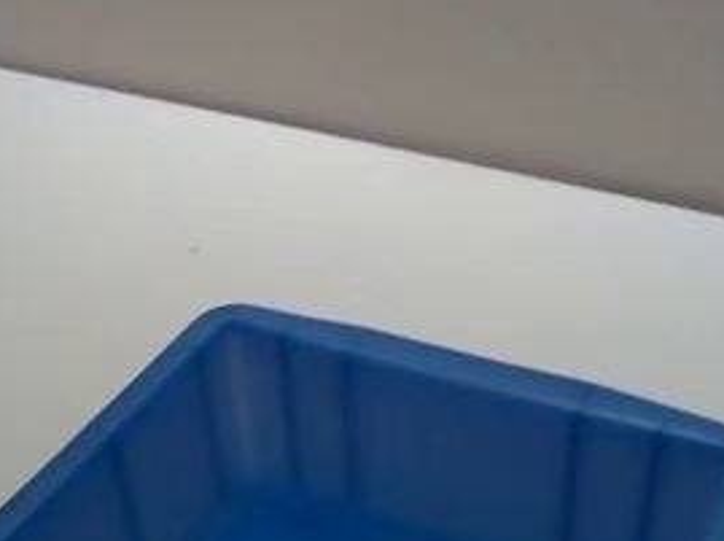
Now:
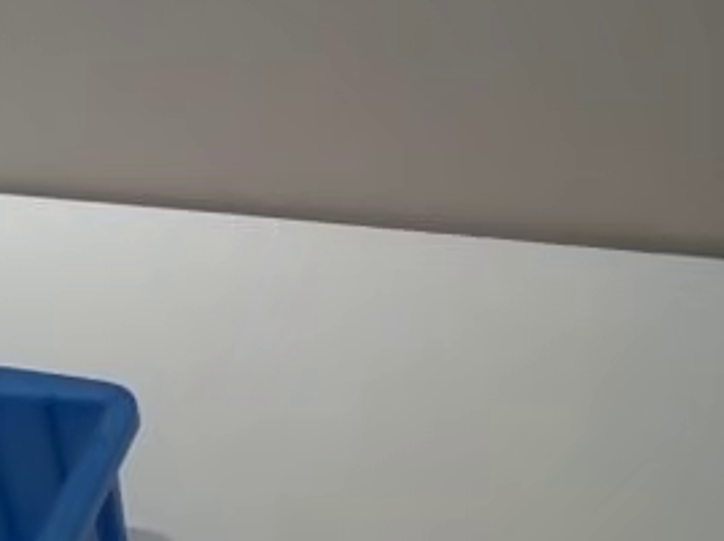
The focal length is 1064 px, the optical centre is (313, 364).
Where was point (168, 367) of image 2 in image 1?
[713, 391]
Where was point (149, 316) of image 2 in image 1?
[686, 327]
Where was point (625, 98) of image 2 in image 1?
out of view
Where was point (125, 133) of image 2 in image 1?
[664, 117]
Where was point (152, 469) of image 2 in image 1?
hidden
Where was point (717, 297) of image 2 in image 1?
out of view
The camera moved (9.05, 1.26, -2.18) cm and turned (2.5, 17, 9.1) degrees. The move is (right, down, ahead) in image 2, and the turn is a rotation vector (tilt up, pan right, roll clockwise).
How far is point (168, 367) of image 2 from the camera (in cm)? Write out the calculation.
Same point in image 1: (713, 391)
Lens distortion: small
With the camera's turn undone = (713, 391) rotated by (-2.5, -17, -9.1) degrees = (384, 399)
Disparity in x = 384 - 168 = 216 px
Pixels from centre = 384 - 313 = 71 px
Depth = (focal length * move right - pixels from centre * move ahead) / disparity = (1064 * 9.05 - 71 * (-2.18)) / 216 = (9629.2 - (-154.78)) / 216 = 9783.98 / 216 = 45.3 cm
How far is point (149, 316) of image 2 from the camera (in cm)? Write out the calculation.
Same point in image 1: (686, 327)
Lens distortion: small
With the camera's turn undone = (686, 327) rotated by (-2.5, -17, -9.1) degrees = (351, 343)
Disparity in x = 351 - 149 = 202 px
Pixels from centre = 351 - 313 = 38 px
Depth = (focal length * move right - pixels from centre * move ahead) / disparity = (1064 * 9.05 - 38 * (-2.18)) / 202 = (9629.2 - (-82.84)) / 202 = 9712.04 / 202 = 48.1 cm
